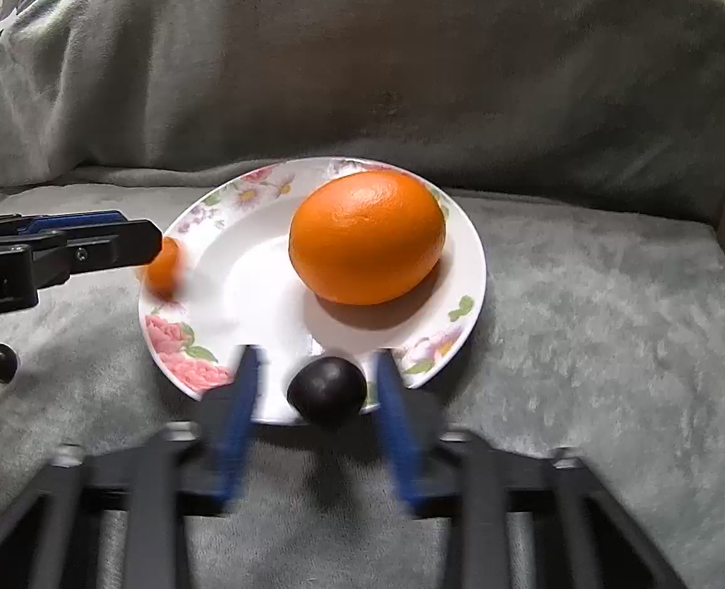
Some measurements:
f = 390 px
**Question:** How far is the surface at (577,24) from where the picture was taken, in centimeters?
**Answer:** I'd estimate 16 cm.

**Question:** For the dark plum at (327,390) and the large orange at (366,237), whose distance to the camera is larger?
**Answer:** That would be the large orange.

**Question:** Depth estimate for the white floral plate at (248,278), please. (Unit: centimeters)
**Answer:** It's 22 cm away.

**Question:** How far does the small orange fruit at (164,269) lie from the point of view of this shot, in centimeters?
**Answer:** I'd estimate 18 cm.

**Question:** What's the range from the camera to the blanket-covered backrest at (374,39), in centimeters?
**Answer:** The depth is 20 cm.

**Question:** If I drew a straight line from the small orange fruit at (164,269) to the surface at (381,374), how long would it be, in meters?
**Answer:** Straight line: 0.13 m.

